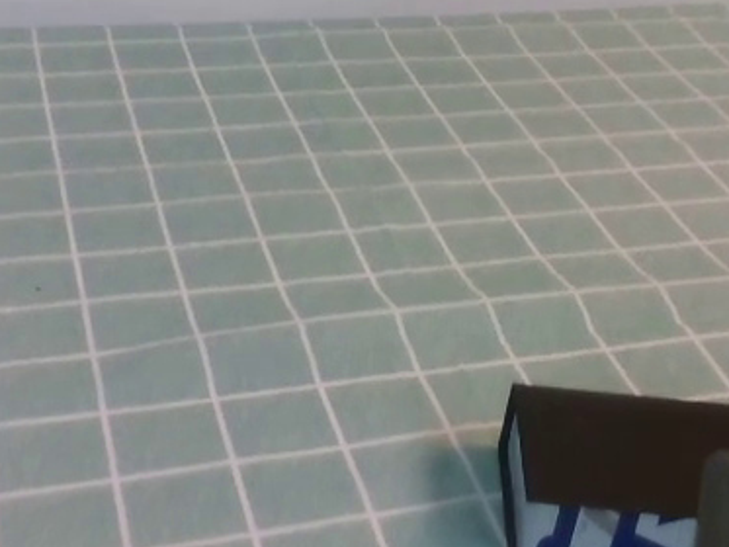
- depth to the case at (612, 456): 46.2 centimetres
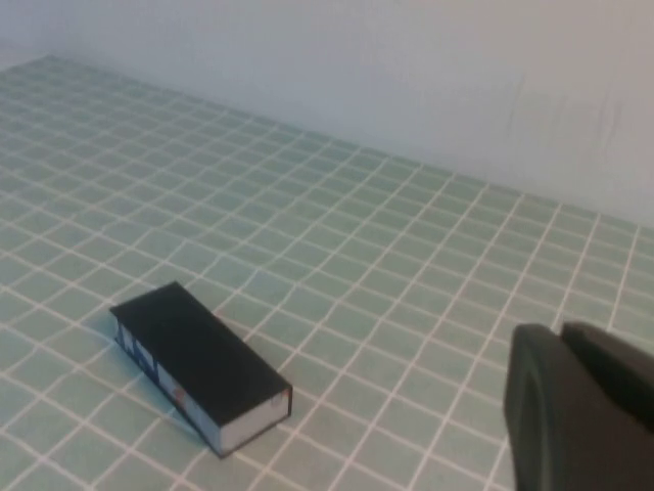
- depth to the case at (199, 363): 51.1 centimetres
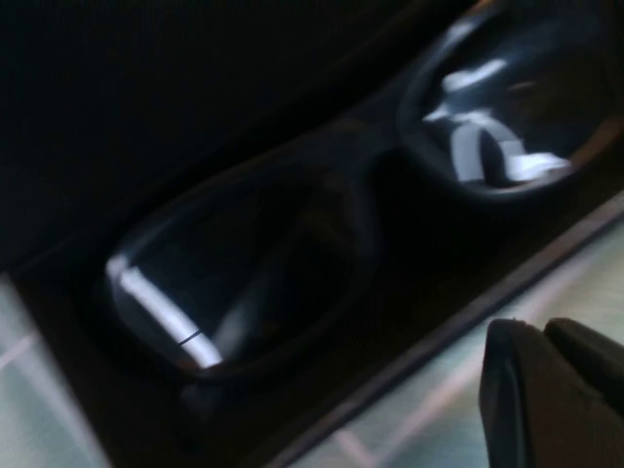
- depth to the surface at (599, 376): 8.8 centimetres
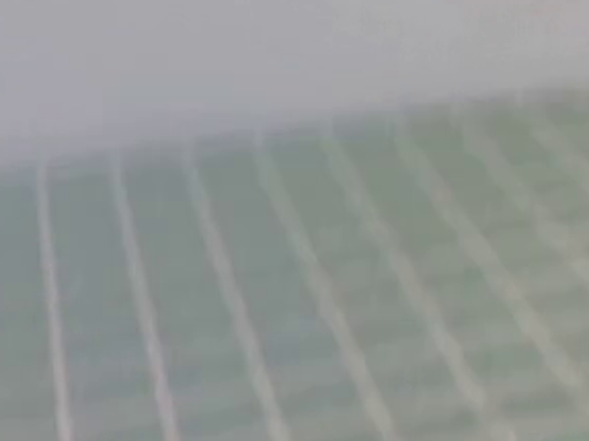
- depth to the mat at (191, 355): 66.7 centimetres
